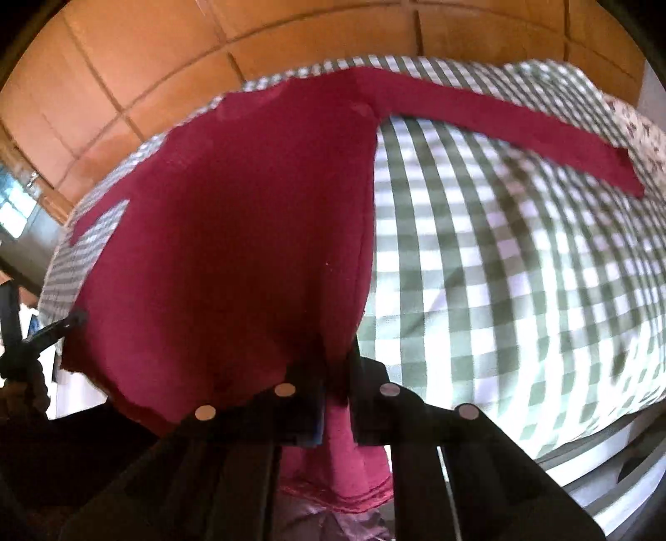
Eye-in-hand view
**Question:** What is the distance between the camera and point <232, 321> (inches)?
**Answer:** 6.3

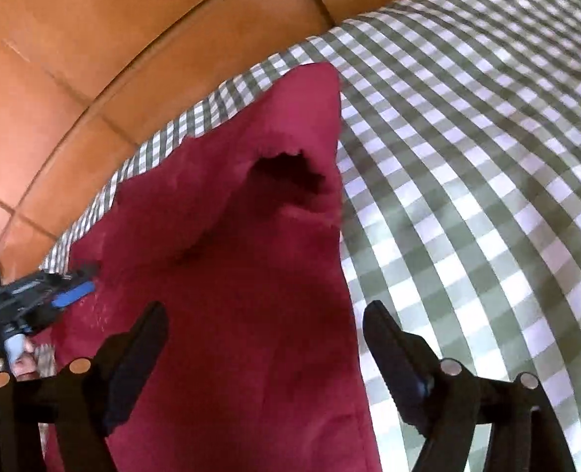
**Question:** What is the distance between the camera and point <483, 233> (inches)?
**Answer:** 6.2

